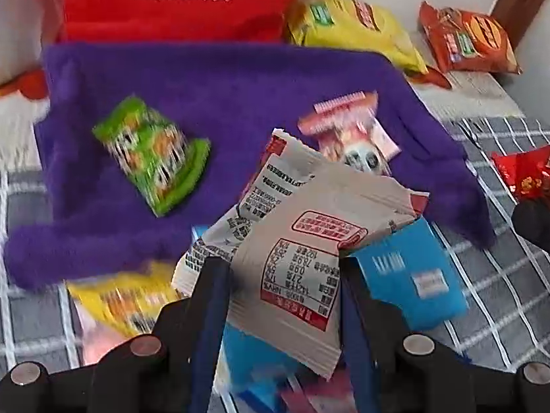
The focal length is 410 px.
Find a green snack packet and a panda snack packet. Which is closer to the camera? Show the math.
Green snack packet: pixel (155, 163), depth ≈ 26.5 cm
Panda snack packet: pixel (350, 137), depth ≈ 29.7 cm
Comparison: 26.5 < 29.7
Closer to the camera: green snack packet
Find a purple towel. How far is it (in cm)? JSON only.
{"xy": [234, 97], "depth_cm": 37.5}
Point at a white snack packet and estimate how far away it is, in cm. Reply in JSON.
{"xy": [307, 243], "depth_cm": 11.7}
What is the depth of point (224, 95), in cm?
37.3
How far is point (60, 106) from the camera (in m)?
0.271
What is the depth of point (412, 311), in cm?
21.2
